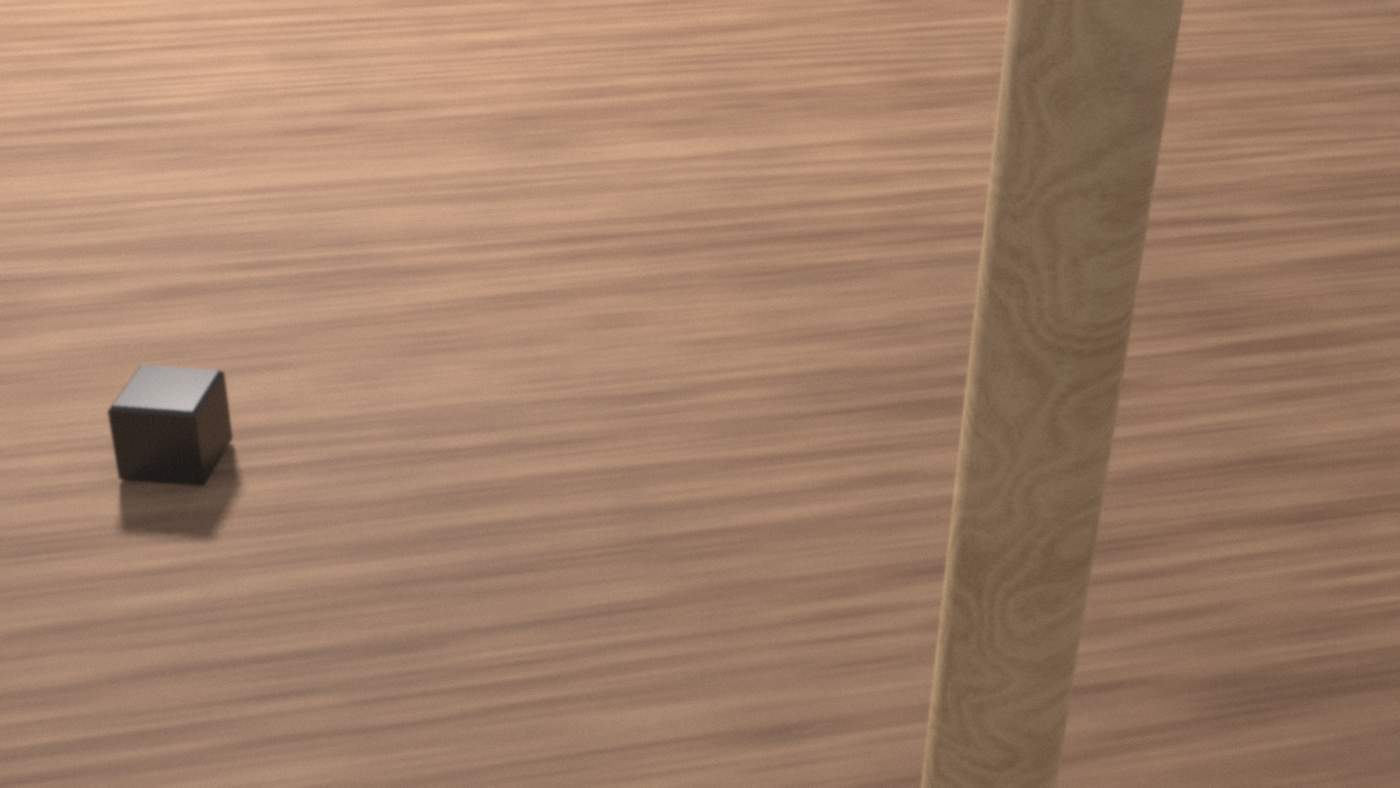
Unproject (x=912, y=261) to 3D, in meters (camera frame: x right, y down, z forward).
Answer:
(0.082, -0.051, 0.718)

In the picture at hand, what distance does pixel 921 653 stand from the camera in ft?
1.674

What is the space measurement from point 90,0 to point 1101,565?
2.119 ft

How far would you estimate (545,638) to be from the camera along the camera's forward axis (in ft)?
1.680

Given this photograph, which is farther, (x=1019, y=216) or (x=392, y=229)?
(x=392, y=229)

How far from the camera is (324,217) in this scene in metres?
0.739

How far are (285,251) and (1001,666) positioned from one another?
47.2 cm

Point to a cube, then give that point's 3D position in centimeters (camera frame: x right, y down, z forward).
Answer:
(170,425), at (-16.1, 1.0, 56.1)

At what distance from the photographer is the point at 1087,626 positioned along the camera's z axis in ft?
1.714

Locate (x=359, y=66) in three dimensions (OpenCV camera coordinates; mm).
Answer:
(-163, -156, 882)

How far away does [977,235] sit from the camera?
0.739m

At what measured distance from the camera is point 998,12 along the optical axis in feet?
3.183

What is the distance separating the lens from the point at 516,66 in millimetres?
887

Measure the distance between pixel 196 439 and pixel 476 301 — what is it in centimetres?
14.6

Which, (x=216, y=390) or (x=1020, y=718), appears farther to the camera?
(x=216, y=390)

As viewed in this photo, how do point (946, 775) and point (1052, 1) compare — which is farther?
point (946, 775)

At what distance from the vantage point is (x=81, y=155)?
30.93 inches

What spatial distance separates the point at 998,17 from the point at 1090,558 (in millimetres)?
710
